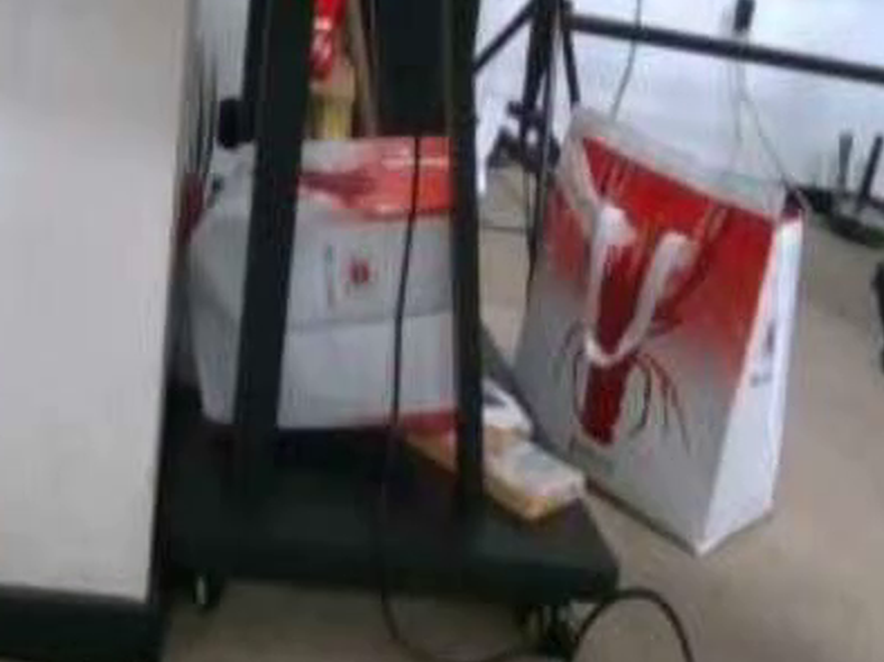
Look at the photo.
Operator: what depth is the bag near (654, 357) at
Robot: roughly 121 centimeters
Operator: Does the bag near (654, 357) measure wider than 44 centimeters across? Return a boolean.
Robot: false
